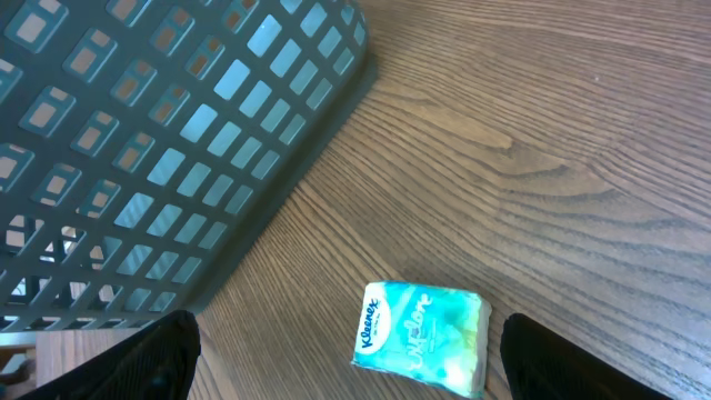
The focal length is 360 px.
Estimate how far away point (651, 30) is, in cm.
22.8
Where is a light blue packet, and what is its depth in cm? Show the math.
Position in the image: (420, 340)
Edges: (360, 324), (485, 347)
Apparent size = √((485 - 360)² + (347 - 324)²) = 127 px
Actual size ≈ 7.3 cm
Distance from the camera = focal length × actual size / apparent size = 360 × 7.3 / 127 = 20.7 cm
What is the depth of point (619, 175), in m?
0.21
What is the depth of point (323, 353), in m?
0.26
